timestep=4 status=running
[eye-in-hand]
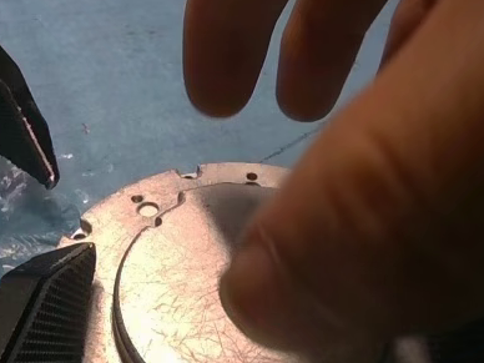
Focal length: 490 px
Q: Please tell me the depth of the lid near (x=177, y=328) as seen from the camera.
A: 89 millimeters.
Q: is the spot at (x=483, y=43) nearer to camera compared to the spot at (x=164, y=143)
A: Yes.
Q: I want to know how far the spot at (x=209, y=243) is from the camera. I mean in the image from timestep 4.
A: 104 millimeters.
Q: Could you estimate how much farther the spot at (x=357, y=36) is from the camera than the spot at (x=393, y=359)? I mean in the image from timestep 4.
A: 27 millimeters.
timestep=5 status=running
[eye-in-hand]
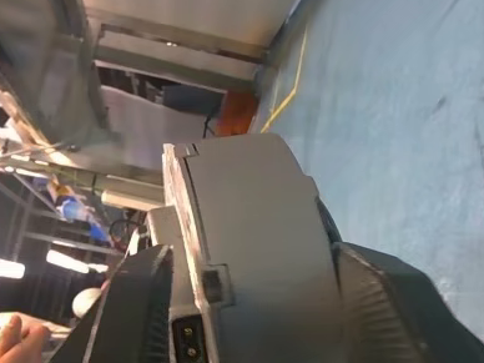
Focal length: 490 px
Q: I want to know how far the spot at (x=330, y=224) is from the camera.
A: 107 millimeters.
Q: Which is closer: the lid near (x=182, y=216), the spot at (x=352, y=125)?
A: The lid near (x=182, y=216).
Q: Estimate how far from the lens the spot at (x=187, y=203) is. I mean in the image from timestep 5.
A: 106 millimeters.
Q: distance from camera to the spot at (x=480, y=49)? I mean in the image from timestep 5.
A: 277 millimeters.
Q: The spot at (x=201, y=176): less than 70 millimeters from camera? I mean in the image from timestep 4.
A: No.
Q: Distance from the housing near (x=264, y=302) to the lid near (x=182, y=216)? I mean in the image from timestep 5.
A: 28 millimeters.
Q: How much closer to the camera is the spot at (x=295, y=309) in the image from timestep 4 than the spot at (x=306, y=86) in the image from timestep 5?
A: 636 millimeters.
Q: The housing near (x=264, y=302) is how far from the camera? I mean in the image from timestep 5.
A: 92 millimeters.
